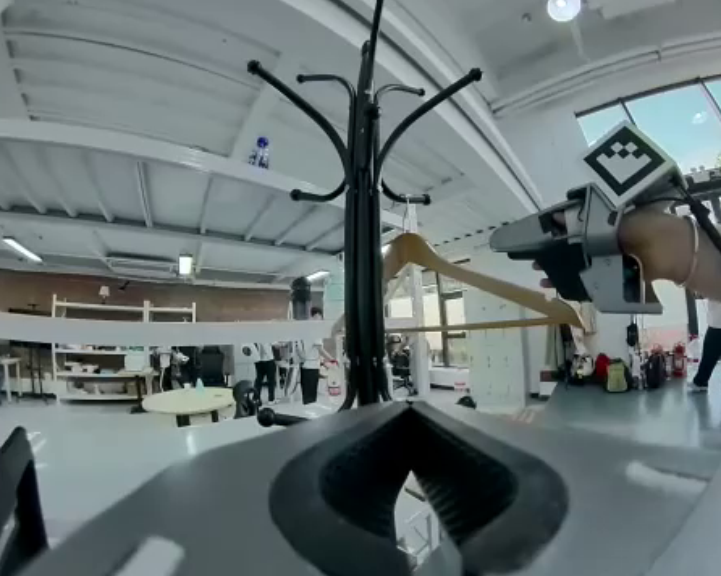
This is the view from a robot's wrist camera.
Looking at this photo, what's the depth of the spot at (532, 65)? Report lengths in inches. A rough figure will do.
Around 100 in

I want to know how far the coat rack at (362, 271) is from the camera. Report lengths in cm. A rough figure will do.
Around 32 cm

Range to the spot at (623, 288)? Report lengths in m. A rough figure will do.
Around 0.13 m

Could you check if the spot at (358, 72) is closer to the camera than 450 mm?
No

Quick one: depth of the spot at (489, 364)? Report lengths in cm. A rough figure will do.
Around 328 cm

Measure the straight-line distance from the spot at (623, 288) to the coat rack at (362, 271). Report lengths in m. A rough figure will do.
Around 0.28 m

